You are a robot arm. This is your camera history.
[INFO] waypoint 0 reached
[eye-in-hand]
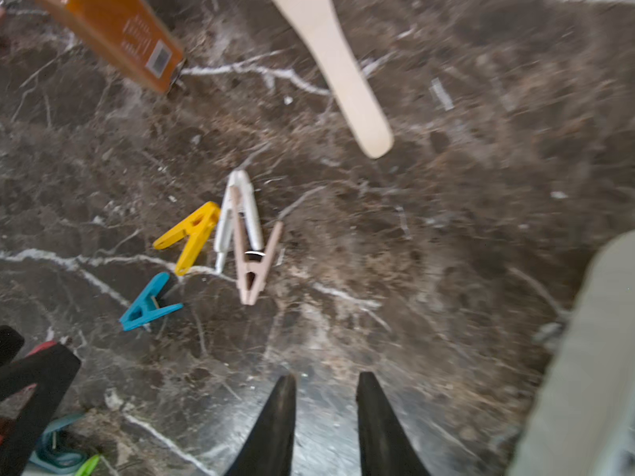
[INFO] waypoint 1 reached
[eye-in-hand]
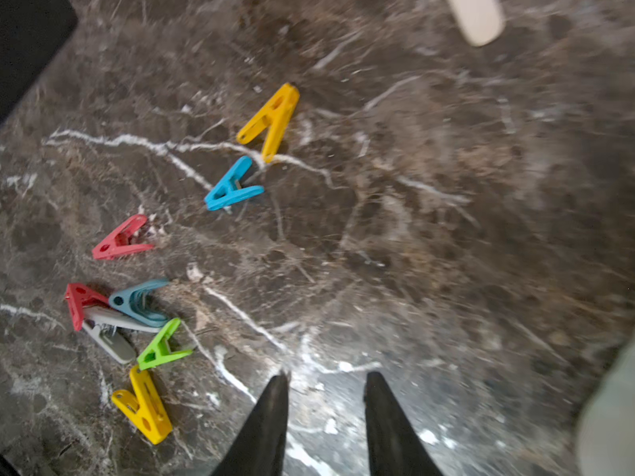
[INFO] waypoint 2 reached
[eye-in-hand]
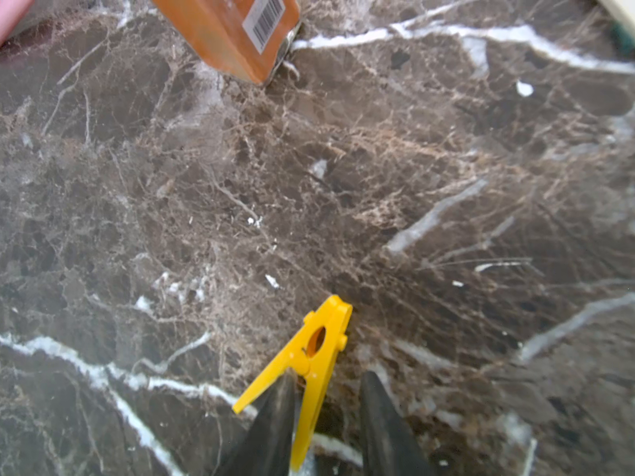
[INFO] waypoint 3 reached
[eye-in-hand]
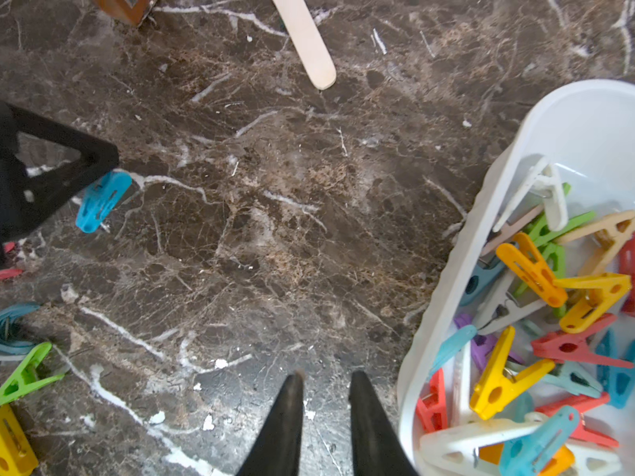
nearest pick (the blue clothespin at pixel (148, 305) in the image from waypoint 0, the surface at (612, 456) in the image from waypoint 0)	The surface at (612, 456) in the image from waypoint 0.
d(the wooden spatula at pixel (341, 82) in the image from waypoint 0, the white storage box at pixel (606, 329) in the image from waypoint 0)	9 inches.
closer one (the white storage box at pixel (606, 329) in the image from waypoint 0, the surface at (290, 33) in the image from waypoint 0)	The white storage box at pixel (606, 329) in the image from waypoint 0.
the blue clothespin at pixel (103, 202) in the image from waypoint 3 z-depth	8 inches.
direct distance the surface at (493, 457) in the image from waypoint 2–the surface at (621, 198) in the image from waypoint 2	4 inches.
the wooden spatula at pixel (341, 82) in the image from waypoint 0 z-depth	8 inches.
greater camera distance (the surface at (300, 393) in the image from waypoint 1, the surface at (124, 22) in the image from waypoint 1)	The surface at (124, 22) in the image from waypoint 1.
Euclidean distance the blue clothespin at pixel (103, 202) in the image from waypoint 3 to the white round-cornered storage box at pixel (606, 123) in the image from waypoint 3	14 inches.
